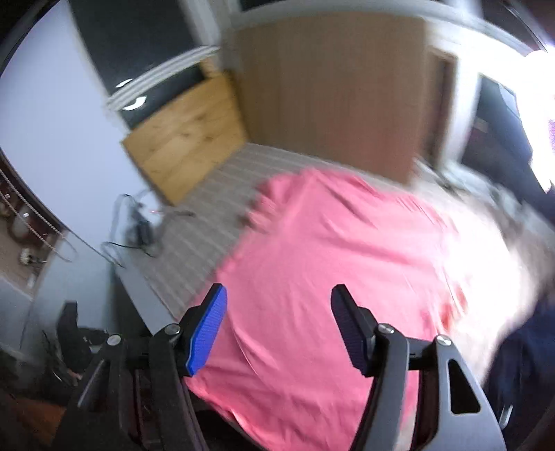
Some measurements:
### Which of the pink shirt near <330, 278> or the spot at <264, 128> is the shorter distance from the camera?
Looking at the pink shirt near <330, 278> and the spot at <264, 128>, what sits nearer the lens is the pink shirt near <330, 278>.

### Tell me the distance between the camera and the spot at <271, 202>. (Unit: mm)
The z-distance from the camera to the spot at <271, 202> is 518 mm.

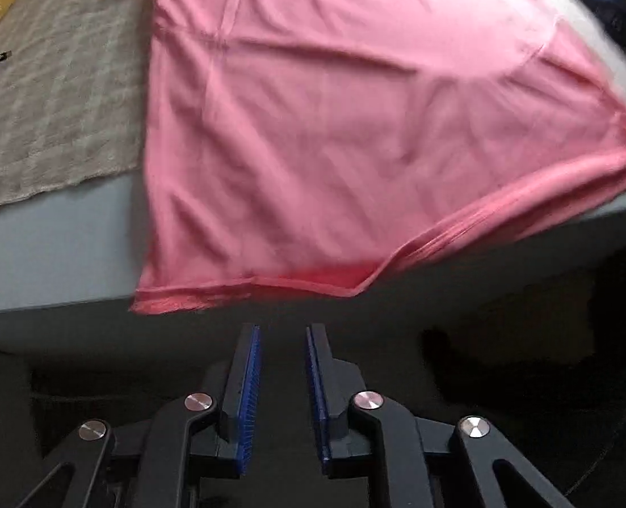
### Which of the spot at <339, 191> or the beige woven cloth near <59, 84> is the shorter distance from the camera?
Looking at the spot at <339, 191> and the beige woven cloth near <59, 84>, what sits nearer the lens is the spot at <339, 191>.

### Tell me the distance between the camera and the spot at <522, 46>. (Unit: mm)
The z-distance from the camera to the spot at <522, 46> is 206 mm.

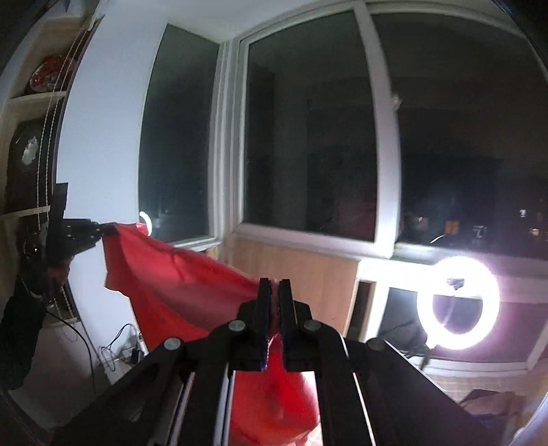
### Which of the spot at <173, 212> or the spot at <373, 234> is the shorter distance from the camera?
Looking at the spot at <173, 212> and the spot at <373, 234>, what sits nearer the lens is the spot at <373, 234>.

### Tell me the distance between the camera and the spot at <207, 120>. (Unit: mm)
The z-distance from the camera to the spot at <207, 120> is 859 mm.

